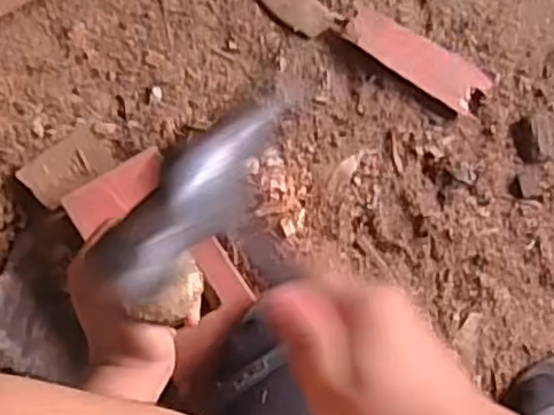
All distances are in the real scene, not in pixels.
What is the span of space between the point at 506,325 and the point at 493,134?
19.5 centimetres

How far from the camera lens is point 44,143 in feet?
2.245

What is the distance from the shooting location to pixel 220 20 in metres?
0.740

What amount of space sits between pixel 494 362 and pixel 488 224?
139 mm

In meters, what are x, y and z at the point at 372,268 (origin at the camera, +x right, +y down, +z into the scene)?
(0.095, 0.062, 0.714)

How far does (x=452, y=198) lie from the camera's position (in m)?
0.733

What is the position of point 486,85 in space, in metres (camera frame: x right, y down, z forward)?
(0.217, -0.124, 0.758)

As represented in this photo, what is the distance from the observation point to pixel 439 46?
750 millimetres

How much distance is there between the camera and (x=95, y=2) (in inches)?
28.82

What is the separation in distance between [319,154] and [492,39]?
22.3 centimetres

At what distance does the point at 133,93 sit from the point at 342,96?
0.666 ft

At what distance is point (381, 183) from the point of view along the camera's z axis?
0.731 metres

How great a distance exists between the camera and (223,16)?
740 millimetres

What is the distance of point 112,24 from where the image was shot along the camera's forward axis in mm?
731

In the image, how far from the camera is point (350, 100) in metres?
0.741

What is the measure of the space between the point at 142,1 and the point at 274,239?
26.5 cm

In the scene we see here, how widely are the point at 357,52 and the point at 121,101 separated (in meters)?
0.235

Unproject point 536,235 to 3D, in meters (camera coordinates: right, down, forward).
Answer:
(0.265, 0.030, 0.733)
